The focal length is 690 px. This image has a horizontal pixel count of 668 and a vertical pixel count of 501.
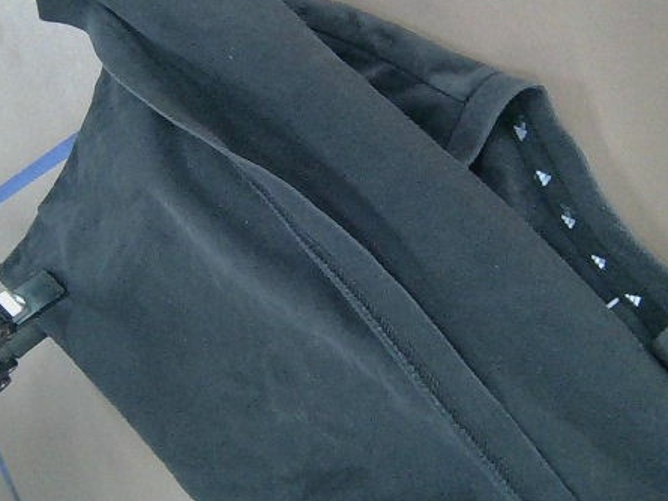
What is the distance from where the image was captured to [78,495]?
52.4cm

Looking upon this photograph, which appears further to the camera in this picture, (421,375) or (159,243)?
(159,243)

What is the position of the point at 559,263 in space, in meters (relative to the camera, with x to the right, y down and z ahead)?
(0.089, 0.005, 0.279)

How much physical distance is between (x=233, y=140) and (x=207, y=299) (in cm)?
10.0

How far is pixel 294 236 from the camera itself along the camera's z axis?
1.037 ft

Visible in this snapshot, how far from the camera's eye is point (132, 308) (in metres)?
0.409

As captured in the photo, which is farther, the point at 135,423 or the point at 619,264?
the point at 135,423

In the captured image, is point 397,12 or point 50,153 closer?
point 397,12

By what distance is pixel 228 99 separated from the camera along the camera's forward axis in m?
0.316

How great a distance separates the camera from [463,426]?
11.45 inches

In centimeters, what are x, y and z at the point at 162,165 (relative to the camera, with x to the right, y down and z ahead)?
(-9.1, -4.5, 36.4)

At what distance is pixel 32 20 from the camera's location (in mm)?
414

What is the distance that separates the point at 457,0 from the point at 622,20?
6.5 cm

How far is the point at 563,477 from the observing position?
276mm

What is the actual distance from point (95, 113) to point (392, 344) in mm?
222

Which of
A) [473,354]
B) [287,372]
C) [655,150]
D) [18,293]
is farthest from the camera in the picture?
[18,293]

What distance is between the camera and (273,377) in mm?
368

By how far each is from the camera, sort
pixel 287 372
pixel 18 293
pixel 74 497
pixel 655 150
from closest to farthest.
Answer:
pixel 655 150 < pixel 287 372 < pixel 18 293 < pixel 74 497

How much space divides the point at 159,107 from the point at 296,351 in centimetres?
13.8

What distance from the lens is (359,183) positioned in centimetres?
29.6

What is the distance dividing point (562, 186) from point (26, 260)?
33.7cm

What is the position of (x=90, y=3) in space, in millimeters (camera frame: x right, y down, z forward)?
(-122, -124, 342)

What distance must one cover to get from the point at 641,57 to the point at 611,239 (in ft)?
0.230
